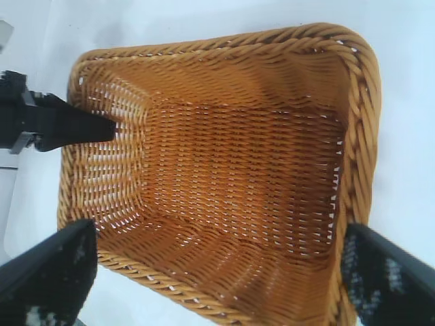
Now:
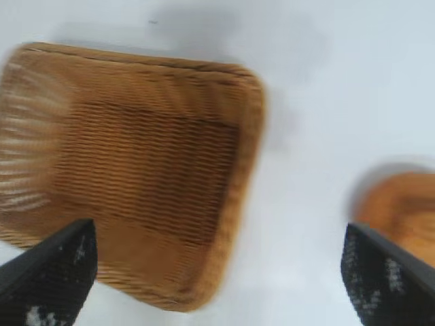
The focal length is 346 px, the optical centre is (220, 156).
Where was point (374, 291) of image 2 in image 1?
on the gripper
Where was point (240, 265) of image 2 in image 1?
hidden
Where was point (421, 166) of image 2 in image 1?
out of view
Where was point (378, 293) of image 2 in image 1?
on the gripper
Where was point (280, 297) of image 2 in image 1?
out of view
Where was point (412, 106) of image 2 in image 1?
out of view
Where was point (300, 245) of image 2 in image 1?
out of view
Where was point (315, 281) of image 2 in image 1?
out of view
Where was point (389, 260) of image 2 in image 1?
on the gripper
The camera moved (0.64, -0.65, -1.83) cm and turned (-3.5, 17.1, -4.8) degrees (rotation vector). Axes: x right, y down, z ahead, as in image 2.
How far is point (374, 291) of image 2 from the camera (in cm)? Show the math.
In image 1: it moves with the camera, so can't triangulate
Depth by eye ~ 10.1 cm
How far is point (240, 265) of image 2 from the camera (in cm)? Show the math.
In image 1: hidden, so can't triangulate
Depth by eye ~ 33.0 cm
